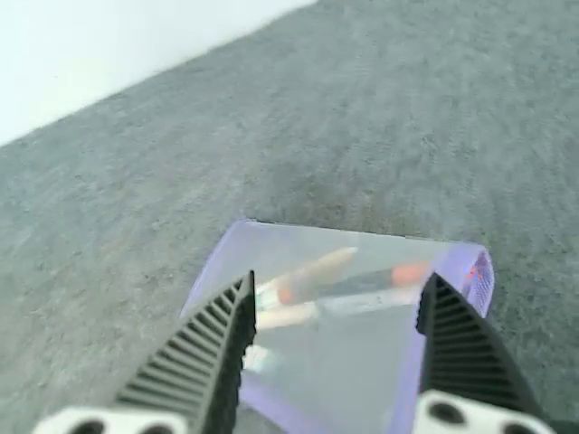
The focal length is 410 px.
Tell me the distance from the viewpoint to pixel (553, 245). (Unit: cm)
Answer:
36.0 cm.
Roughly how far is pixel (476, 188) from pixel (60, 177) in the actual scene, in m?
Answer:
0.405 m.
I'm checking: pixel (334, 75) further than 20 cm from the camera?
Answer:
Yes.
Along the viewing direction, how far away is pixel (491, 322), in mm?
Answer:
334 mm.
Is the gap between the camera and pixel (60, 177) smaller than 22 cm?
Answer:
No.
